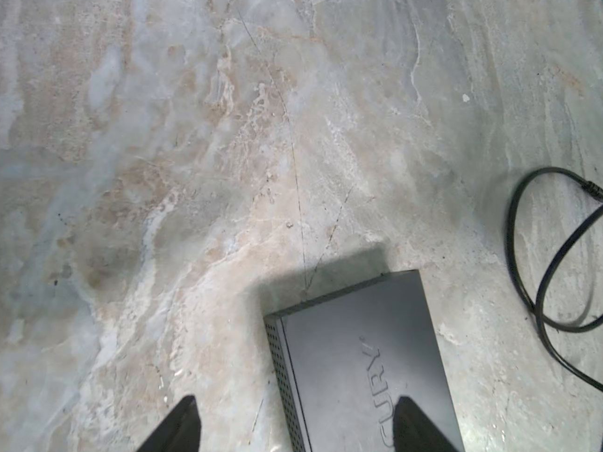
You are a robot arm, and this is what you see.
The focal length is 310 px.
What's the length of the vector from the surface at x=22, y=356 to the surface at x=438, y=192? Round it.
Answer:
approximately 0.28 metres
What's the length of the vector from the surface at x=263, y=380 to the surface at x=127, y=343? Round it.
Answer:
approximately 0.08 metres
What's the length of the vector from the surface at x=35, y=294 to the surface at x=557, y=14? Round it.
Answer:
approximately 0.54 metres
Distance of the surface at x=127, y=343 from camera < 0.1 metres? Write 1 for yes and 0 for no.
Answer:
0
Which is nearest the camera out of the surface at x=263, y=380 and the surface at x=91, y=270?
Answer:
the surface at x=91, y=270
Between the surface at x=22, y=356 and the surface at x=557, y=14, which is further from where the shot was taken?
Answer:
the surface at x=557, y=14
For this image, determine the depth of the surface at x=438, y=192. Round it.
Answer:
approximately 0.26 metres
What depth would a depth sensor at the camera report for the surface at x=35, y=294? Round it.
Answer:
approximately 0.15 metres
